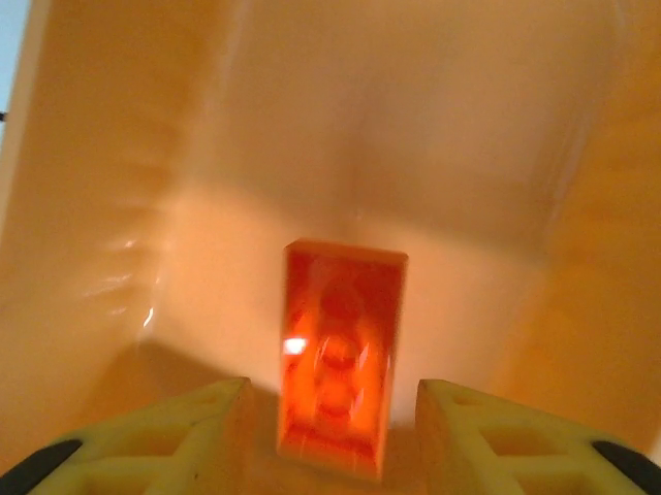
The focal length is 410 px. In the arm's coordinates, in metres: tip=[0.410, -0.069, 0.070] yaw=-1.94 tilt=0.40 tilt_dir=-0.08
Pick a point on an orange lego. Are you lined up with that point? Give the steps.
Orange lego: at (343, 289)
Spot straight below the gripper: (352, 328)
Offset right in the image ~ 0.000 m
Offset up in the image ~ 0.022 m
Image right, in the arm's axes = (cos(yaw), sin(yaw)) = (cos(-1.94), sin(-1.94)) = (-0.361, -0.933)
Image up, in the arm's axes = (-sin(yaw), cos(yaw)) = (0.933, -0.361)
Move = offset right * image right + offset up * image up = 0.000 * (-0.361, -0.933) + 0.022 * (0.933, -0.361) = (0.021, -0.008) m
New position = tip + move = (0.410, -0.069) + (0.021, -0.008) = (0.431, -0.077) m
Length of the move = sqrt(0.021**2 + (-0.008)**2) = 0.022 m
Lined up (within 0.02 m)? 0.022 >= 0.02, so no
